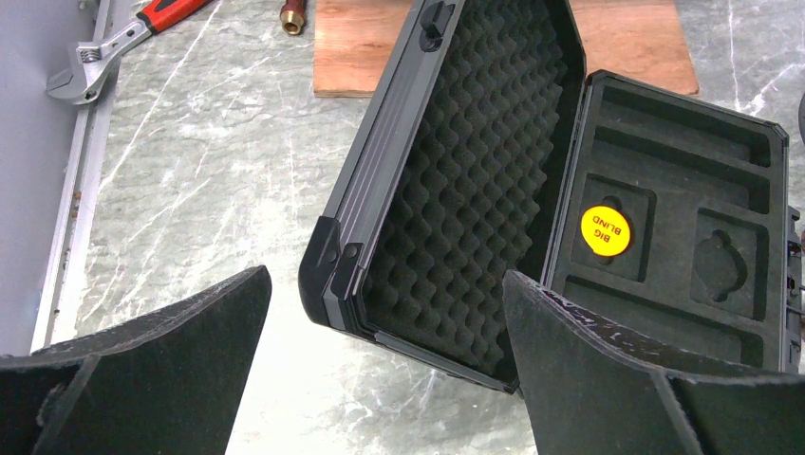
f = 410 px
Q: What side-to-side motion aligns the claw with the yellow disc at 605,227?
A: 195mm to the right.
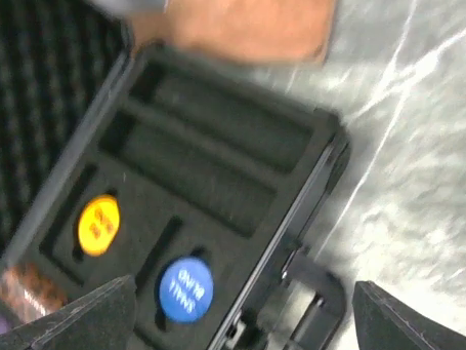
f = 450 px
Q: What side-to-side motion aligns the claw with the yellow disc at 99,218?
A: 134mm to the left.
